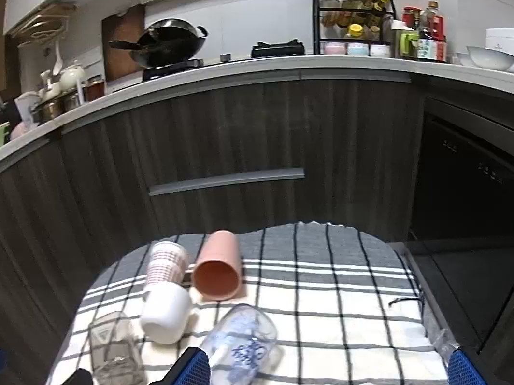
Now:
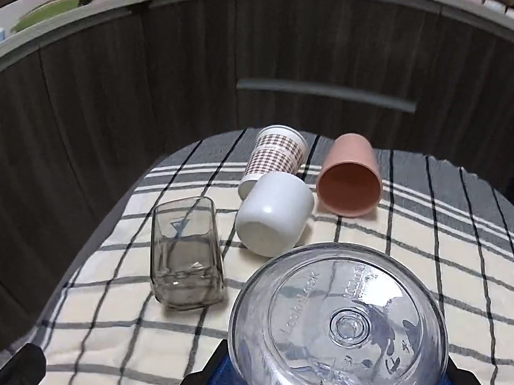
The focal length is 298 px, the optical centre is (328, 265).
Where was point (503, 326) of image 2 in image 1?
[361, 351]
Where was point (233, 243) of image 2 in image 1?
[146, 339]
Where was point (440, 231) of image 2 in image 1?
[301, 289]
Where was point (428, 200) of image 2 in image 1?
[292, 265]
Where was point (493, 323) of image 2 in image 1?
[350, 352]
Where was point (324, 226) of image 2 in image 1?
[208, 311]
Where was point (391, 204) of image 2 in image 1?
[259, 279]
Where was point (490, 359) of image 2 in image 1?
[347, 382]
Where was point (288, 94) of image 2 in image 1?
[192, 191]
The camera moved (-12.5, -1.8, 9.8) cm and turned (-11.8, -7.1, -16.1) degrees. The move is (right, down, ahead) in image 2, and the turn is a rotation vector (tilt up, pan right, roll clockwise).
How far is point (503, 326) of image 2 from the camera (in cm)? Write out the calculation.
Same point in image 1: (361, 351)
Lens distortion: too large to triangulate
Estimated depth ≈ 28.0 cm
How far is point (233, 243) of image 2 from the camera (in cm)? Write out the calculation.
Same point in image 1: (146, 339)
Lens distortion: too large to triangulate
Estimated depth ≈ 31.3 cm
